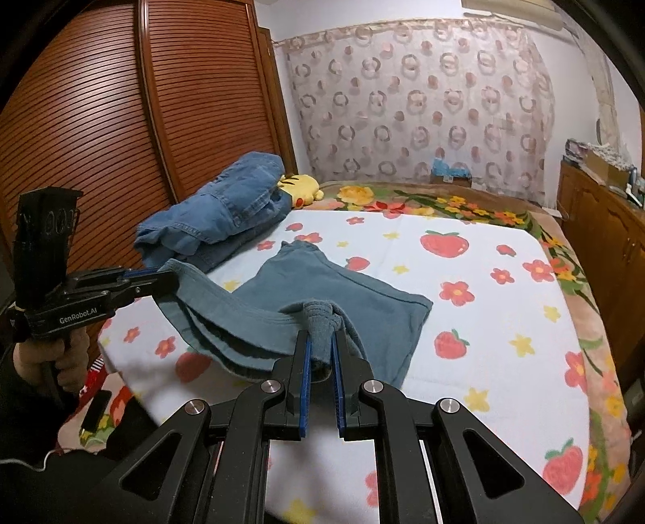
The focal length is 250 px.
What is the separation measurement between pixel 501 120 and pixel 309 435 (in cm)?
208.2

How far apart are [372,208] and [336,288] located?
95.9 centimetres

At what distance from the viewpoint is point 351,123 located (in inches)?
71.49

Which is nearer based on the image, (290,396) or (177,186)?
(290,396)

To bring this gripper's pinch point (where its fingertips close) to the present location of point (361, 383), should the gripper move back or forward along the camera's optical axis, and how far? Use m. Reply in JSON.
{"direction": "back", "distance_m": 0.045}

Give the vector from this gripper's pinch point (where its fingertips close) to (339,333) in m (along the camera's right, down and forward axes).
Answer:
(0.007, -0.008, -0.009)

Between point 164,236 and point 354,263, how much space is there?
308 millimetres

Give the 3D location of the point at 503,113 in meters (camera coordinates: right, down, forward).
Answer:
(1.298, -1.160, 1.175)

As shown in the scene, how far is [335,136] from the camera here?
1.959 metres

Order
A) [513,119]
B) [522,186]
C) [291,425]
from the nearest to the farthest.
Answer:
[291,425]
[513,119]
[522,186]

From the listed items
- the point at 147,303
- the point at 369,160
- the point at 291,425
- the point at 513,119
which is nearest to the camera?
the point at 291,425

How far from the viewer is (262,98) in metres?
1.066

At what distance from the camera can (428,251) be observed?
343 mm

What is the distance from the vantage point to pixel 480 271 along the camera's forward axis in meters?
0.288

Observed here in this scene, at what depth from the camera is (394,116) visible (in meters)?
1.629

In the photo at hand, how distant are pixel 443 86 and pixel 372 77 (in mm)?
551

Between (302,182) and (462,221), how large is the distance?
39.79 inches

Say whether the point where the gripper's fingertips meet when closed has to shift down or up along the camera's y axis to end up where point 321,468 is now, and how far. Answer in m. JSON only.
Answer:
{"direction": "down", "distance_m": 0.105}

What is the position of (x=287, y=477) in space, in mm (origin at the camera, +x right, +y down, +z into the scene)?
(-26, 148, 140)

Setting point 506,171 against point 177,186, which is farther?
point 506,171

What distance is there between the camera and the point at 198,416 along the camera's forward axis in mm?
62

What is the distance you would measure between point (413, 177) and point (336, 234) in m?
1.756

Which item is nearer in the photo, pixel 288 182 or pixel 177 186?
pixel 177 186

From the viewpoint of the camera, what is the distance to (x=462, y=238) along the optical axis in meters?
0.355

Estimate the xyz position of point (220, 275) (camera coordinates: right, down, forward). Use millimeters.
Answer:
(-162, 2, 378)

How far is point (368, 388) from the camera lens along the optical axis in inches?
3.22

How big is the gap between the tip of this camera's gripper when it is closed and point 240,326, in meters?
0.056
